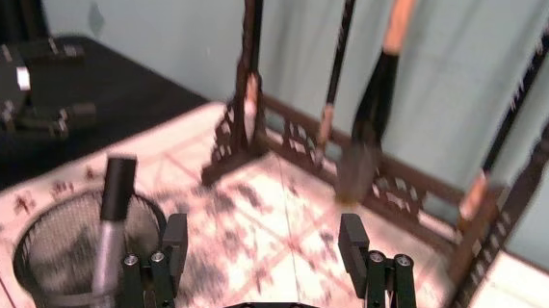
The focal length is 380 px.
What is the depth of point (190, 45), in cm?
59.6
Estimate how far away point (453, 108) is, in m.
0.366
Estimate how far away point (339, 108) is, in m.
0.455
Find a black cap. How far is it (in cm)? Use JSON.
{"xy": [120, 167], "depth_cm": 24.8}
